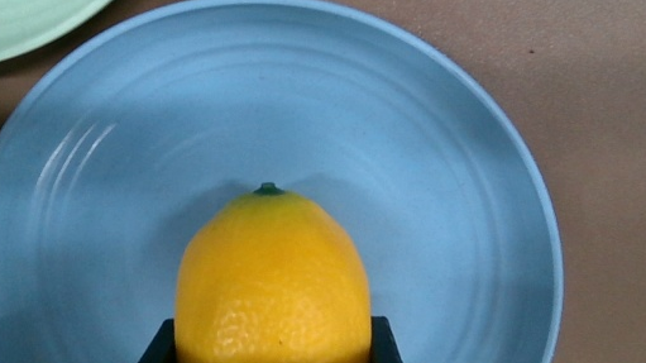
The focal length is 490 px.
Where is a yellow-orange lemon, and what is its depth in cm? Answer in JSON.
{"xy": [273, 297], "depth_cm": 12.7}
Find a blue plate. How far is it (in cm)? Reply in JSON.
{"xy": [280, 85], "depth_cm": 15.9}
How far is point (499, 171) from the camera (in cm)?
15.8
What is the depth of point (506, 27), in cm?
16.8
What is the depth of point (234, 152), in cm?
16.8
